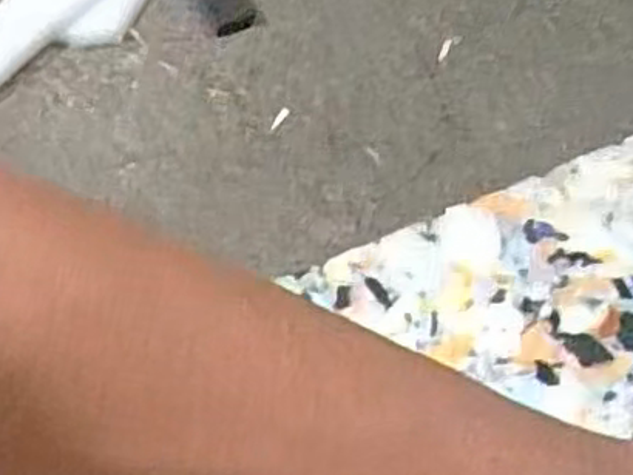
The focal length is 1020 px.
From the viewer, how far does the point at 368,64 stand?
531 mm

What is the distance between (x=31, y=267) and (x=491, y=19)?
15.46 inches

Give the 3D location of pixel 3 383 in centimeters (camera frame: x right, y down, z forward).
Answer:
(-6.3, 2.9, 21.1)

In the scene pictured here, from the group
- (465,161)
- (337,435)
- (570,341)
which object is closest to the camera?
(337,435)

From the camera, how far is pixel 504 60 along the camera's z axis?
524 mm

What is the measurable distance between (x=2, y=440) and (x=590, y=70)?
1.268ft

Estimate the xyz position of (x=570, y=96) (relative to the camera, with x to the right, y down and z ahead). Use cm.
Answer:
(12.7, -7.1, 50.6)

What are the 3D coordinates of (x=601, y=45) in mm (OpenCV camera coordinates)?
(149, -101, 527)

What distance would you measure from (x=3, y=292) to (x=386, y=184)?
11.46 inches

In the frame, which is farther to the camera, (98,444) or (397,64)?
(397,64)

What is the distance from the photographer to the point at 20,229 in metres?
0.21

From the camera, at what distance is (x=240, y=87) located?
20.64 inches

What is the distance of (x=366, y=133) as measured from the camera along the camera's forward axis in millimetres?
503

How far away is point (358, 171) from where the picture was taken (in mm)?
486

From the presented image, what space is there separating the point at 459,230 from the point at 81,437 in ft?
0.77

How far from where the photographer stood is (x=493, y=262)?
1.350 ft

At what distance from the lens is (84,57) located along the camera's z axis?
1.779 ft

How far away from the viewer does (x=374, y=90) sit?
1.711ft

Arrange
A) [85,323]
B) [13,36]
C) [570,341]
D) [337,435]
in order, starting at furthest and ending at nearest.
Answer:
[13,36]
[570,341]
[337,435]
[85,323]

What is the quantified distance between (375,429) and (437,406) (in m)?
0.02

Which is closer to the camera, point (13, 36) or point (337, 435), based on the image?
point (337, 435)

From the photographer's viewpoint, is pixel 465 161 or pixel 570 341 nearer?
pixel 570 341

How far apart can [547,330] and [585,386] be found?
0.089 feet
